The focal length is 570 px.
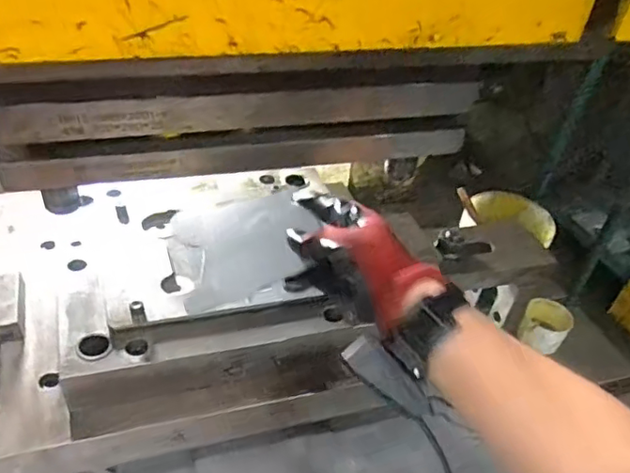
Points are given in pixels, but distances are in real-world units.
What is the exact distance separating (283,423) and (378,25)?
396 mm

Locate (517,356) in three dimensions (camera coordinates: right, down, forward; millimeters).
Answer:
(134, 81, 382)

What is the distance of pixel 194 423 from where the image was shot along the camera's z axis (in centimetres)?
51.8

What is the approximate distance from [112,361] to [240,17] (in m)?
0.346

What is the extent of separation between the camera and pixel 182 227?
566 millimetres

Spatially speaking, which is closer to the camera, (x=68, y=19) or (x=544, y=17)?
(x=68, y=19)

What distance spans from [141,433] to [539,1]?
17.36 inches

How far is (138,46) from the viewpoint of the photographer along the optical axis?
229 mm

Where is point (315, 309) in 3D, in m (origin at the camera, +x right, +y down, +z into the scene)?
(0.000, 0.071, 0.541)

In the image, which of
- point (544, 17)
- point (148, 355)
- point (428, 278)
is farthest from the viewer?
point (148, 355)

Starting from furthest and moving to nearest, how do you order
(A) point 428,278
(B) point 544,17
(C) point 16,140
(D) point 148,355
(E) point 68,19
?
(D) point 148,355 → (A) point 428,278 → (C) point 16,140 → (B) point 544,17 → (E) point 68,19

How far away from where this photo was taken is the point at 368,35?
10.22 inches

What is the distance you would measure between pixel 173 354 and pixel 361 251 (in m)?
0.199

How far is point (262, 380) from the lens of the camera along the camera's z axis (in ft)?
1.755

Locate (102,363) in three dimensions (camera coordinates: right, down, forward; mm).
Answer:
(-184, 110, 480)

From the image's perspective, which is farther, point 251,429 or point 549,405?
point 251,429

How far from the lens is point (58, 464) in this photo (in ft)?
1.545

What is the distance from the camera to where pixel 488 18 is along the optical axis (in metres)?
0.276

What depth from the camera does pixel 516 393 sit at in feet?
1.237

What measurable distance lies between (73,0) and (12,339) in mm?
430

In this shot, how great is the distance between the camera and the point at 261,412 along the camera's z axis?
0.535m

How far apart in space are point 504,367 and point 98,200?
48.4 cm

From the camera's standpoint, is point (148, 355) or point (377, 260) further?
point (148, 355)
